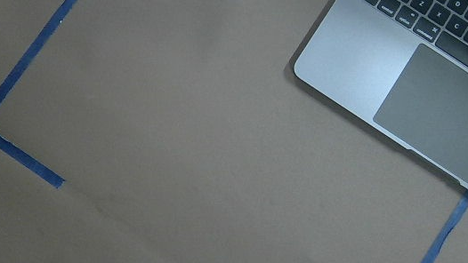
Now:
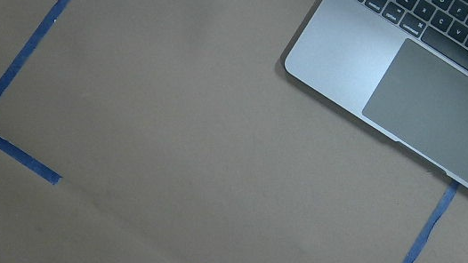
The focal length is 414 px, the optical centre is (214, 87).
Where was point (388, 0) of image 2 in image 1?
[401, 4]
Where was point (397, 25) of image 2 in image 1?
[410, 29]
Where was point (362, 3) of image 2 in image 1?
[375, 7]
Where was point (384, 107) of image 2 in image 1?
[396, 114]
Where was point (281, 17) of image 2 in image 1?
[291, 20]
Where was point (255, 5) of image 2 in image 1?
[265, 8]
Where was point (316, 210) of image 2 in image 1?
[324, 218]
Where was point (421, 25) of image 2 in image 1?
[435, 30]
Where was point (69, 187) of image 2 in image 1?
[73, 190]
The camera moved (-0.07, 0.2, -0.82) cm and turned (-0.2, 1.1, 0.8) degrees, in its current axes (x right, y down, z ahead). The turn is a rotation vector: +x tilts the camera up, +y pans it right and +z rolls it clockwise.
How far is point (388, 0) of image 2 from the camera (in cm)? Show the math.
Same point in image 1: (401, 4)
Lens distortion: small
Corrected for the turn = (401, 4) rotated by (0.2, -1.1, -0.8) degrees = (390, 1)
Shift in x = 390 - 388 = 2 px, too small to triangulate
Depth: about 39.4 cm
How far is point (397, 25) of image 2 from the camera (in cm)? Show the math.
Same point in image 1: (410, 29)
Lens distortion: small
Corrected for the turn = (410, 29) rotated by (0.2, -1.1, -0.8) degrees = (400, 25)
Shift in x = 400 - 397 = 3 px, too small to triangulate
Depth: about 39.3 cm
